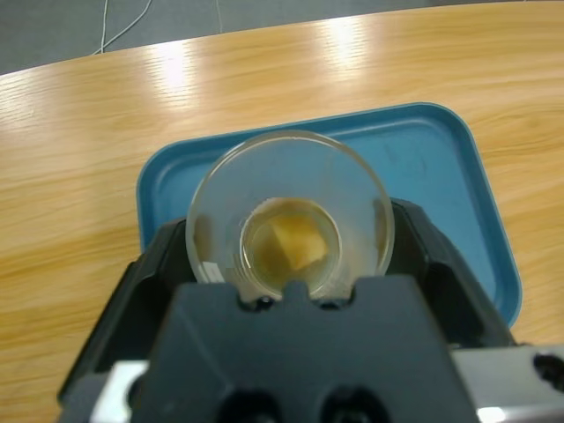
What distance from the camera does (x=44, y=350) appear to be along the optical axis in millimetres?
169

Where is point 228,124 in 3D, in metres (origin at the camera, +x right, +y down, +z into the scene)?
(-0.045, -0.079, 0.199)

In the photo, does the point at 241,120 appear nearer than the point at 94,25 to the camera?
Yes

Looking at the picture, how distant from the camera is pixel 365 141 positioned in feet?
0.65

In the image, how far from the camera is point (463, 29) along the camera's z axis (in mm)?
220

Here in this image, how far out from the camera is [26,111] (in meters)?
0.20

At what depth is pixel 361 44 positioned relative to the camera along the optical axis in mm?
214

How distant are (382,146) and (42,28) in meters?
1.67

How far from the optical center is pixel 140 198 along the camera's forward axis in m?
0.18

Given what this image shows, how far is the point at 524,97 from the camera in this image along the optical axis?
0.21 m

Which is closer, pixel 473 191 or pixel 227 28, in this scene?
pixel 473 191

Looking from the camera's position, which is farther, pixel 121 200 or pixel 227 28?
pixel 227 28

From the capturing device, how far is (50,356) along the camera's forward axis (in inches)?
6.64

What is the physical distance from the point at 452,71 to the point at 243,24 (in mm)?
1201

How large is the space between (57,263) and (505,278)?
1.009 ft

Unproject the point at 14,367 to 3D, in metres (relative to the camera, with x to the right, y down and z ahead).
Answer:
(-0.183, 0.093, 0.167)

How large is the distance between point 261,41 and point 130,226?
0.18m

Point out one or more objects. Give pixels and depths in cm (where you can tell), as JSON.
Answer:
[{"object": "glass", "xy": [289, 215]}, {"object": "blue tray", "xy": [458, 176], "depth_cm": 19.4}, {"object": "coffee", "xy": [289, 243]}]
